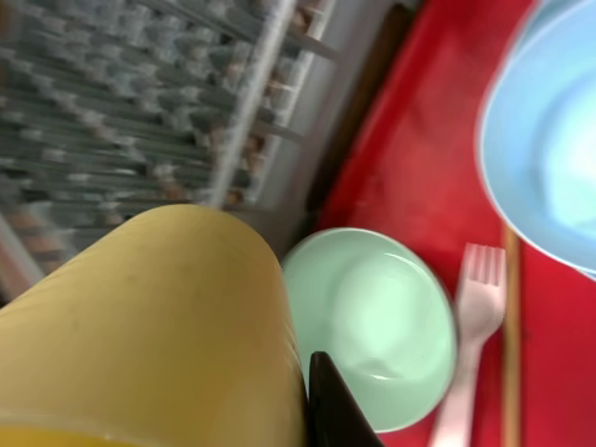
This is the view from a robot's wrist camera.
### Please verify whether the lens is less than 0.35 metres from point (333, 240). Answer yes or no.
Yes

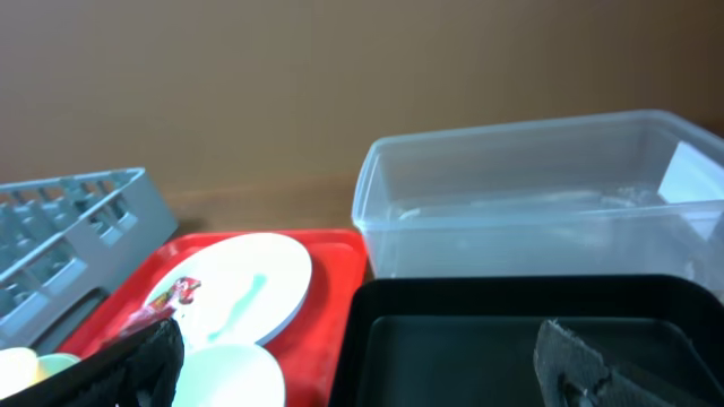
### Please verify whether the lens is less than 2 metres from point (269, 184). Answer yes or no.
Yes

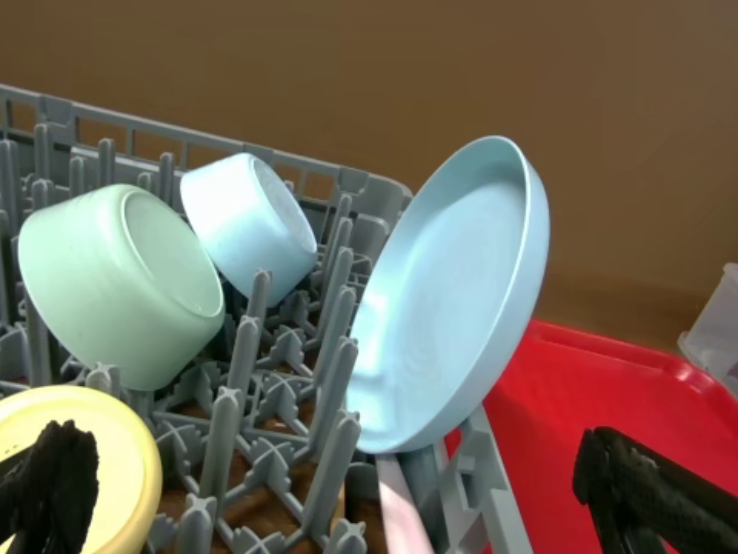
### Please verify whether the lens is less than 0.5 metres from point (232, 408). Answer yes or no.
Yes

